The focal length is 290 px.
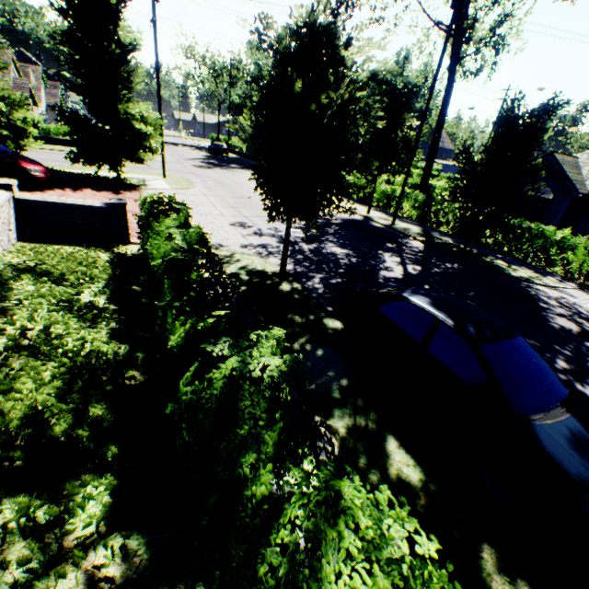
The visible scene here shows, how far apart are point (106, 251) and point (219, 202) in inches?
376

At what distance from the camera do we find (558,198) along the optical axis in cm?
1984

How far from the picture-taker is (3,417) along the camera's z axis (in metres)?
2.93

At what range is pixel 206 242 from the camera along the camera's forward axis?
543 centimetres

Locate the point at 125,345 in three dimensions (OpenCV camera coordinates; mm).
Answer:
(-2890, 874, 5039)

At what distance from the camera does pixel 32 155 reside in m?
22.5

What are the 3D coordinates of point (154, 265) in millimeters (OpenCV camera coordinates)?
(-2573, -531, 5398)

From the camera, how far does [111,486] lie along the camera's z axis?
111 inches

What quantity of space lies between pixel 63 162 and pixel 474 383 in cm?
2831

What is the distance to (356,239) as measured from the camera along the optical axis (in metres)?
14.0

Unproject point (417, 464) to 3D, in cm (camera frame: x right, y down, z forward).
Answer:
(170, 235, 407)

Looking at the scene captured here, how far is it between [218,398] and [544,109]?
14.6m

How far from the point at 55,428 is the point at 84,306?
2814 mm

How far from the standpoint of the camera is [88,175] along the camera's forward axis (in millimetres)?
16812

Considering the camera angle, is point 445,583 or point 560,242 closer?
point 445,583

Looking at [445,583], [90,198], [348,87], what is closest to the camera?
[445,583]

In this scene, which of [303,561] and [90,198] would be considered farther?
[90,198]

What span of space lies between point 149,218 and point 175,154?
36522mm

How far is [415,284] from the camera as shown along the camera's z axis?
10047mm

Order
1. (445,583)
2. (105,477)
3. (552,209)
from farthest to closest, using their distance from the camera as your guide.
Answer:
1. (552,209)
2. (105,477)
3. (445,583)

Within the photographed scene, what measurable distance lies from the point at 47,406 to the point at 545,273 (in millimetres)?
17012

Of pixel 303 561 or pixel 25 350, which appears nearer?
pixel 303 561

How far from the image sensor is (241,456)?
216cm
